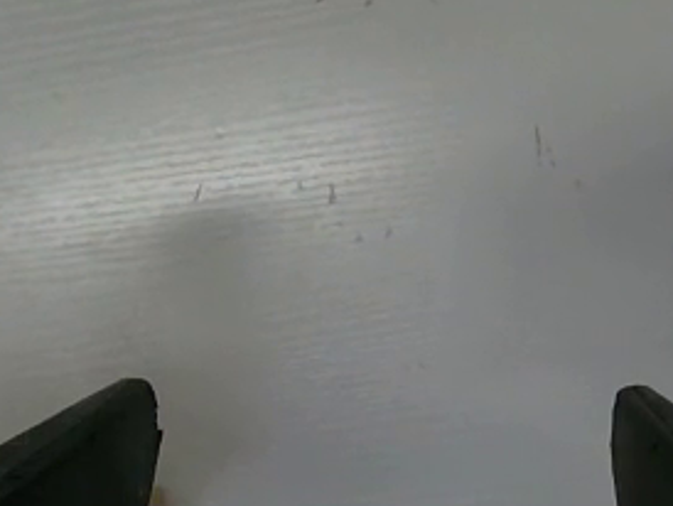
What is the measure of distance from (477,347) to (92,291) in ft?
0.452

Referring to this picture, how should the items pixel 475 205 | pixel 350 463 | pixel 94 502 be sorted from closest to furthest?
1. pixel 94 502
2. pixel 475 205
3. pixel 350 463

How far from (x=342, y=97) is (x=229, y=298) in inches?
3.14

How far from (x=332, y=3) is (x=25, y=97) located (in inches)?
4.45

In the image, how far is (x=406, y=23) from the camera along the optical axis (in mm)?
311

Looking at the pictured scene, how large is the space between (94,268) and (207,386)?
0.189ft

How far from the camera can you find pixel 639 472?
12.6 cm

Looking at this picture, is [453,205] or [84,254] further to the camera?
[84,254]

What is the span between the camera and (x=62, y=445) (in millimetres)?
116

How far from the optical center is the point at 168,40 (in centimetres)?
33.0

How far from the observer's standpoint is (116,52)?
33.4cm

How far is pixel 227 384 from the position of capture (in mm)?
344

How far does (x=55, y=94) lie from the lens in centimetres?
34.2

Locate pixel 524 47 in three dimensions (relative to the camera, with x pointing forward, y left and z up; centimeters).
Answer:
(30.4, -6.0, 6.5)

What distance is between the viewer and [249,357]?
34.1 centimetres

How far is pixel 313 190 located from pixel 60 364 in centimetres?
11.5

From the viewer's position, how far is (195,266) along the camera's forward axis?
340 mm

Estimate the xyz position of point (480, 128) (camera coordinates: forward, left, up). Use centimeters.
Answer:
(31.1, -4.7, 4.0)

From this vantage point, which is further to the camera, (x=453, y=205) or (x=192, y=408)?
(x=192, y=408)

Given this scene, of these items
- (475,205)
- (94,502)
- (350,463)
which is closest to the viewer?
(94,502)

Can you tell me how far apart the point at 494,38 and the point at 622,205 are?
0.067 m

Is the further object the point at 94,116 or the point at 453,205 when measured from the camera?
the point at 94,116

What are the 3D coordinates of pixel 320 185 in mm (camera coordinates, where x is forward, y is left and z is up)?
(326, 5, 22)
